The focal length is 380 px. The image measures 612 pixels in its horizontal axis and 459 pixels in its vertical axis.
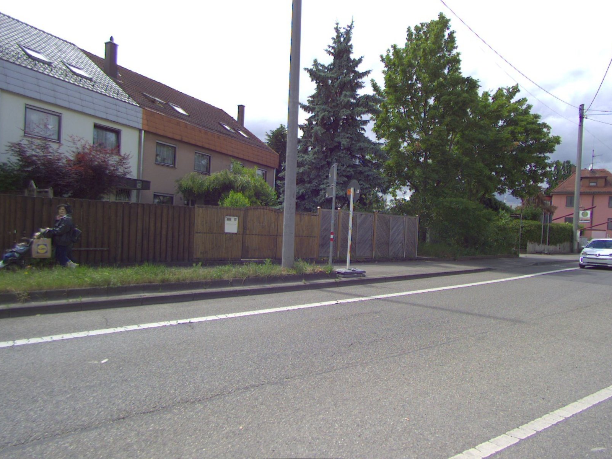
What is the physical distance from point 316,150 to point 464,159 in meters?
7.33

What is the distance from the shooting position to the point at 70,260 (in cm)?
873

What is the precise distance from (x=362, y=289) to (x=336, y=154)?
8.72 metres

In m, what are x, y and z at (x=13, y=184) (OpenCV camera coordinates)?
(-10.71, -1.57, 13.70)

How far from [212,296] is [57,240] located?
3788 millimetres

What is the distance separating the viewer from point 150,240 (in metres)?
10.8

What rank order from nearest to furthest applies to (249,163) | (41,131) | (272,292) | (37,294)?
1. (37,294)
2. (272,292)
3. (41,131)
4. (249,163)

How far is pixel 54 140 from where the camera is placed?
15591mm

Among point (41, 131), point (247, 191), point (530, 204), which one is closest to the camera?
point (41, 131)

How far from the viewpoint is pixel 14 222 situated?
29.8ft

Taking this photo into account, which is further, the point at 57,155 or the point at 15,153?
the point at 57,155

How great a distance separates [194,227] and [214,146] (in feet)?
43.6

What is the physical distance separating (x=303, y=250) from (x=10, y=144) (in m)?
10.6

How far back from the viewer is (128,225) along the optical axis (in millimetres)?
10472

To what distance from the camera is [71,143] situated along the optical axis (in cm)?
1622

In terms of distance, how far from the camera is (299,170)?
1688 cm

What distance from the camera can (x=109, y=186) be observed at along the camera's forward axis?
1452 centimetres

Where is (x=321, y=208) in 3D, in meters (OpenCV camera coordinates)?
(0.59, -0.75, 14.24)

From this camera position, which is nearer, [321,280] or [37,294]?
[37,294]

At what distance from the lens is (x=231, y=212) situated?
12.2 metres

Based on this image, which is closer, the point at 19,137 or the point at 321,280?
the point at 321,280

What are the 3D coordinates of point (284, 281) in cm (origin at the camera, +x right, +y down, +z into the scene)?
(-54, 126, 947)

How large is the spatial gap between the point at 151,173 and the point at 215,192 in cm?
352
